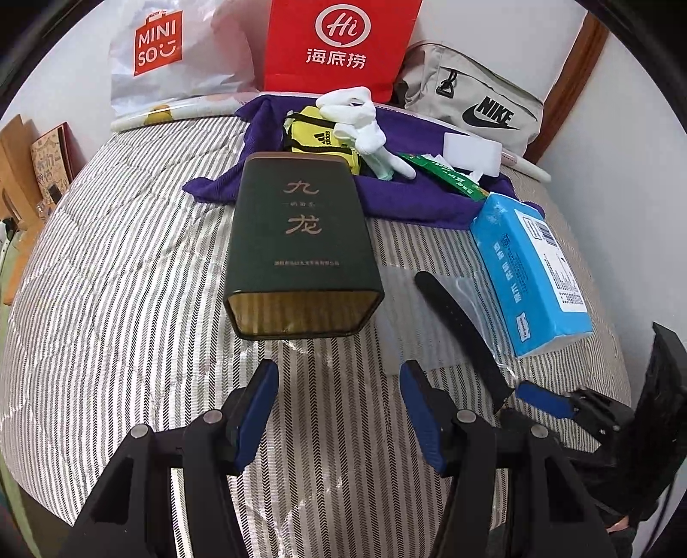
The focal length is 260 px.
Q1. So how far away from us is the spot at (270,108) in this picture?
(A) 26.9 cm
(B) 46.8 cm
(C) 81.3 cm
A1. A

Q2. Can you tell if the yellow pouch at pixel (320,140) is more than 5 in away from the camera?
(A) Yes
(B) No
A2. A

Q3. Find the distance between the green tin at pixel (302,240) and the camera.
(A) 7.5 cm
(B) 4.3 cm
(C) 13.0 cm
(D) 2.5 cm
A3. C

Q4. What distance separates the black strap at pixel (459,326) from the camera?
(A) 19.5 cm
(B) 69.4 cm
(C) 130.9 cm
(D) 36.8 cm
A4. A

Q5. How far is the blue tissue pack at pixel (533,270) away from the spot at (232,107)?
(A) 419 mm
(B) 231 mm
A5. A

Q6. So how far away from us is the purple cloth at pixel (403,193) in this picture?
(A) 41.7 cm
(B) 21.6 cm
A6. B

